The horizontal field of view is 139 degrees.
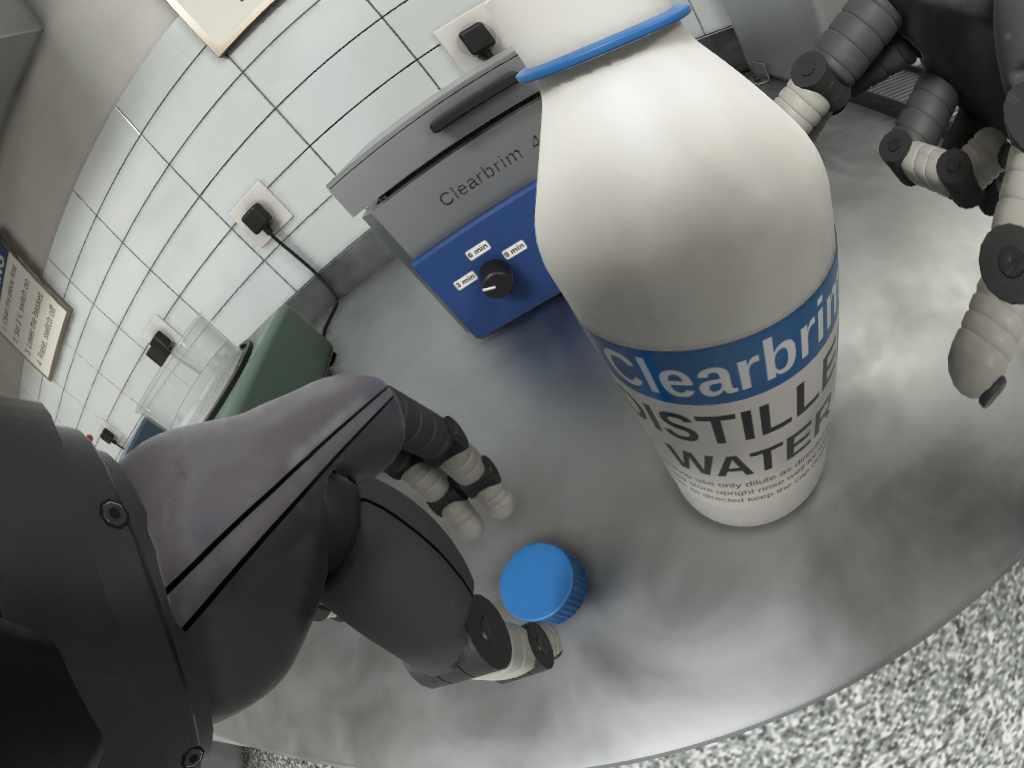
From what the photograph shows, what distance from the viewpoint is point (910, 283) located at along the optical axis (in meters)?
0.154

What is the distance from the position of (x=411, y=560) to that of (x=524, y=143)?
0.822ft

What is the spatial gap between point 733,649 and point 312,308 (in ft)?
2.388

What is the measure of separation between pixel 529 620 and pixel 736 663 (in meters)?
0.089

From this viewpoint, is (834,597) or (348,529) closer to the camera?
(348,529)

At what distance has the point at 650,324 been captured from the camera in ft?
0.248

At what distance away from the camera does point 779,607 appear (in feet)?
0.403

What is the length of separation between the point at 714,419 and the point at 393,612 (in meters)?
0.082

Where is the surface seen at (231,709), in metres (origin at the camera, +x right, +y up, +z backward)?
(-0.038, -0.044, -0.036)

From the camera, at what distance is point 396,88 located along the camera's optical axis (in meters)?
0.456

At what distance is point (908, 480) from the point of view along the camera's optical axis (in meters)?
0.115

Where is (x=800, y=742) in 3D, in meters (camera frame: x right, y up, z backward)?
(0.613, -0.762, -0.508)

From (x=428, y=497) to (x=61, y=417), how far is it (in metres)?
1.387

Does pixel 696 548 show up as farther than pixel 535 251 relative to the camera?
No

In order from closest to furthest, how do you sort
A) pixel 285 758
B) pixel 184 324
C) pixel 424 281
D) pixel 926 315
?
1. pixel 926 315
2. pixel 424 281
3. pixel 184 324
4. pixel 285 758

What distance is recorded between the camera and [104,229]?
1.533 ft

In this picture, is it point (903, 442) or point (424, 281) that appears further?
point (424, 281)

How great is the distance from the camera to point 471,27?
0.392 metres

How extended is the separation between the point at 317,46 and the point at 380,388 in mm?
572

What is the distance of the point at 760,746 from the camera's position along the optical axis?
554mm

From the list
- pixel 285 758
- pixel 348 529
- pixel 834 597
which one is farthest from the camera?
pixel 285 758

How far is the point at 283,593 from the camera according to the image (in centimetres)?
4.8

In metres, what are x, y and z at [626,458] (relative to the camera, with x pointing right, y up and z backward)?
(0.058, -0.037, -0.205)
